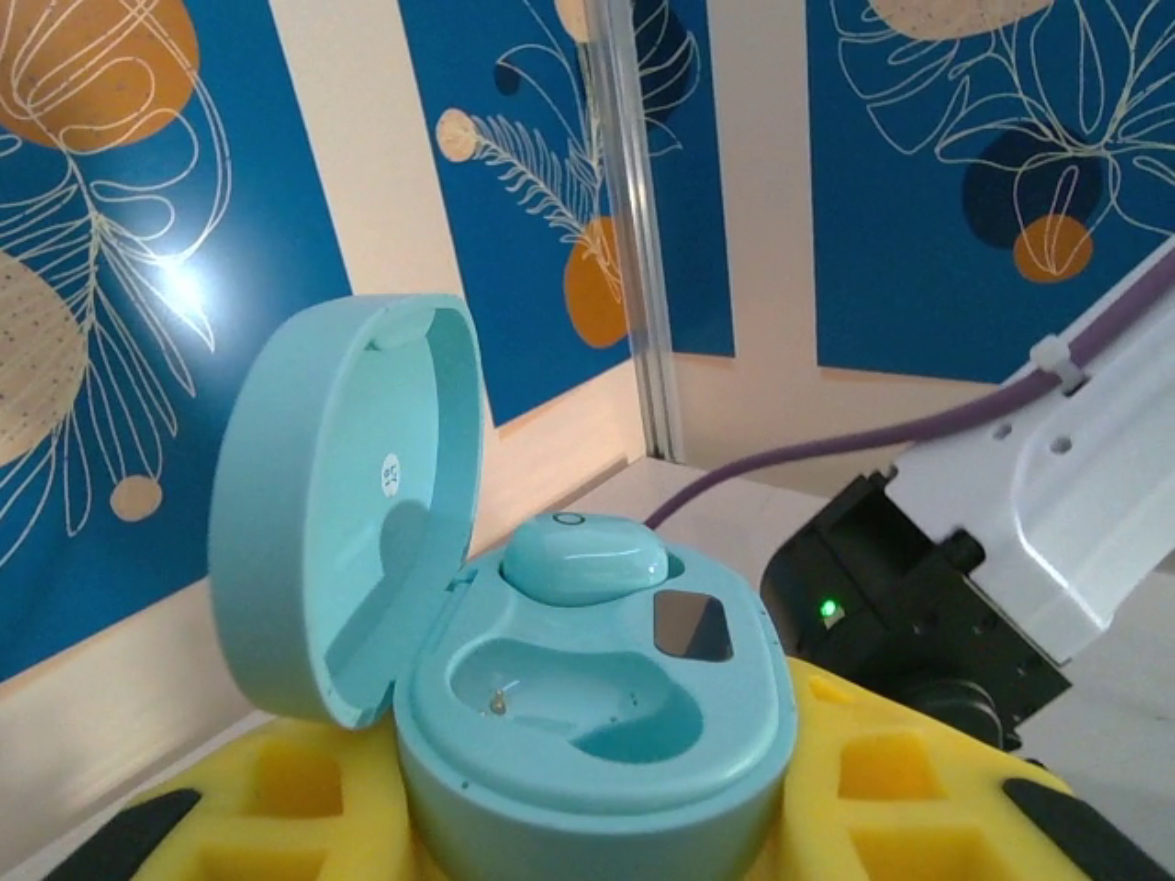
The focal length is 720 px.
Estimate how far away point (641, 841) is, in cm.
5.4
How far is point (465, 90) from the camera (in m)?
0.724
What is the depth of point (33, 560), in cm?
51.5
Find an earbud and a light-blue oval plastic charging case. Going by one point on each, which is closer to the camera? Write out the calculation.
Earbud: pixel (564, 558), depth ~ 8.7 cm
Light-blue oval plastic charging case: pixel (573, 753), depth ~ 5.9 cm
Compare the depths: 5.9 < 8.7
Answer: light-blue oval plastic charging case
